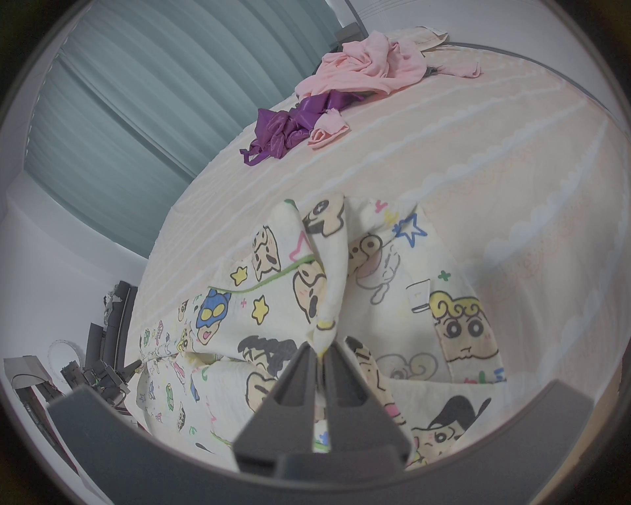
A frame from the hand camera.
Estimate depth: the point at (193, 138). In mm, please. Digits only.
1013
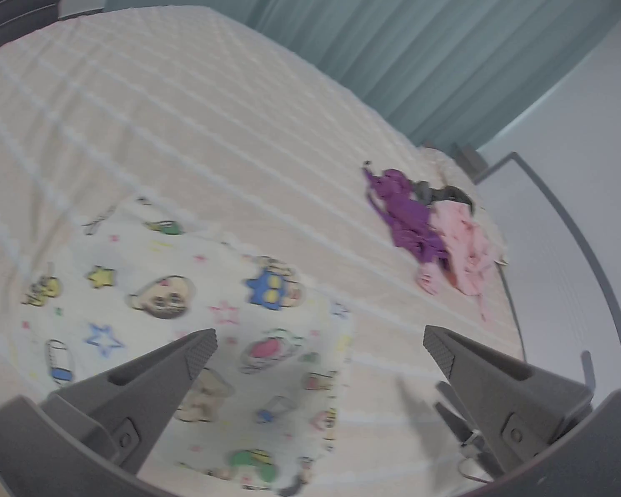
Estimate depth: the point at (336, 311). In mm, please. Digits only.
245
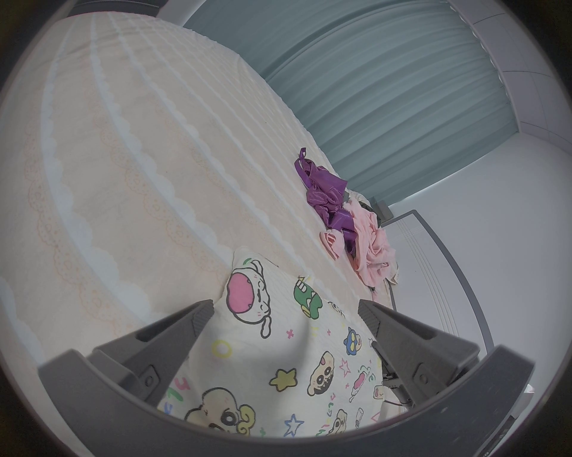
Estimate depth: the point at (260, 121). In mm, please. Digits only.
353
